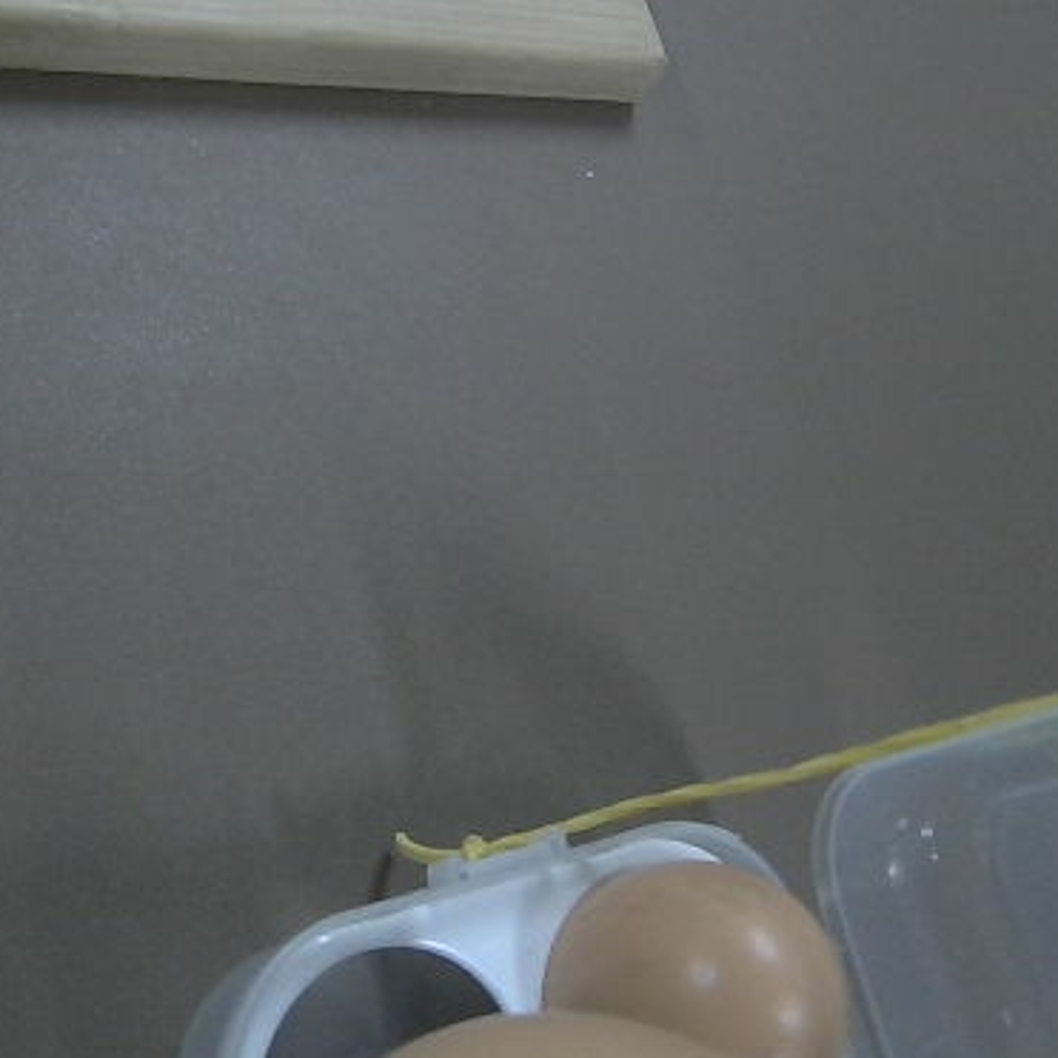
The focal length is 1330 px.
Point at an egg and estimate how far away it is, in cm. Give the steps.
Location: (702, 951)
Endpoints: (573, 909), (846, 1019)
Apparent size = sqrt((846 - 573)^2 + (1019 - 909)^2) = 294 px
True size: about 4.2 cm
Distance from the camera = focal length * true size / apparent size = 1330 * 4.2 / 294 = 19.0 cm
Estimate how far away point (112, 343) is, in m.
0.25
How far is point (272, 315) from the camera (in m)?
0.27
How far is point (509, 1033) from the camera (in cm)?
15.4
